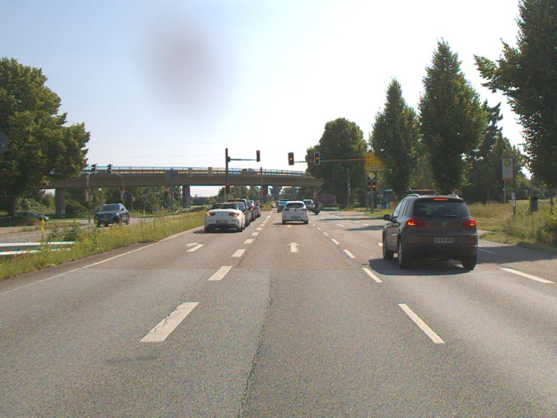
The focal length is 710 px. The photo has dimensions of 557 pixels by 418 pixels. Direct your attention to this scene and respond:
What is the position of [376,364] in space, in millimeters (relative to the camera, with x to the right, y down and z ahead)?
(935, 1421, 6780)

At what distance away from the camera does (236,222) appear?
34465 millimetres

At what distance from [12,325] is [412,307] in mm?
5450

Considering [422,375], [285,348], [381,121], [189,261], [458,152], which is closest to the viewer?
[422,375]

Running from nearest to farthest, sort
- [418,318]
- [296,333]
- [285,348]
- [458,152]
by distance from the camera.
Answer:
1. [285,348]
2. [296,333]
3. [418,318]
4. [458,152]

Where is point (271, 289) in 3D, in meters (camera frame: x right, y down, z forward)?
(-0.11, 1.35, 12.65)

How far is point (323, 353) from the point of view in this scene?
7274mm

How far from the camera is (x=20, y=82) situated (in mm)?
64050

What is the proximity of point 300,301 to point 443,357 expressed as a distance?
4.07 meters

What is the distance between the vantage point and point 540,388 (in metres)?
5.87

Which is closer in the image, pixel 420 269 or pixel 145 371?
pixel 145 371

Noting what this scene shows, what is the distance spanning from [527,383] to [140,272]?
10.9m

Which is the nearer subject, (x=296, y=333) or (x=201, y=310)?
(x=296, y=333)

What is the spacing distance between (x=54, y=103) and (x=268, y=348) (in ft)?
210

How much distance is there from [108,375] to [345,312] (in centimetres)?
429

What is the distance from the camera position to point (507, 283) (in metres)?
13.7

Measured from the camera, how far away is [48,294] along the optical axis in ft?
39.3

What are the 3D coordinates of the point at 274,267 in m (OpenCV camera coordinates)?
(-0.08, 1.31, 16.82)

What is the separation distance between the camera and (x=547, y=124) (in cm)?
2633

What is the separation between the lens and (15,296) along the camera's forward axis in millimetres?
11794

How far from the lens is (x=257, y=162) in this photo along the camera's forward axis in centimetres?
7782

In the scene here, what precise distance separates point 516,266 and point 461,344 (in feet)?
33.4

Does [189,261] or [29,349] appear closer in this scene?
[29,349]
